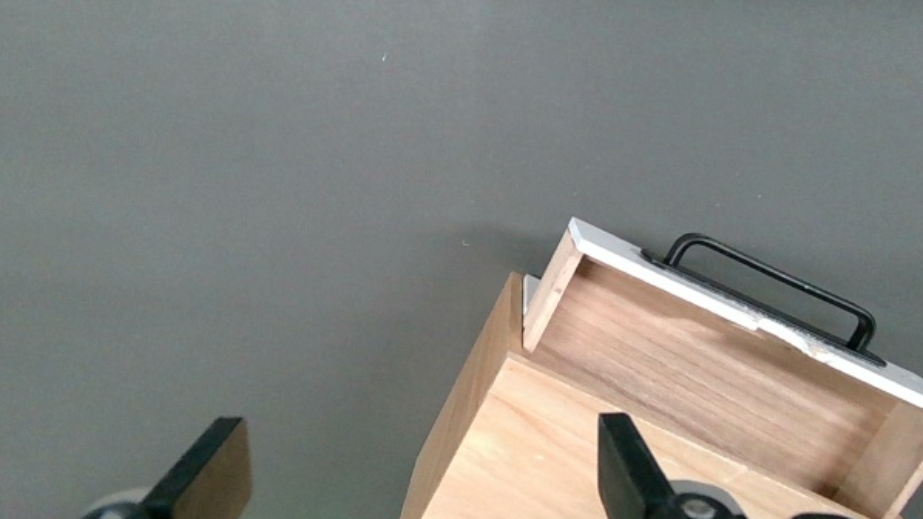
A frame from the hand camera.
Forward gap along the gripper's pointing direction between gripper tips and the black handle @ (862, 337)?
28.8 centimeters more.

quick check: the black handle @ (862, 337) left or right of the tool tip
The answer is right.

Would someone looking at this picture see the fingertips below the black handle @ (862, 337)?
Yes.

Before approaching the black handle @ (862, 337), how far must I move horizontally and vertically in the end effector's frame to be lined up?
The gripper should go 31.5 centimeters to the right and 4.7 centimeters down.

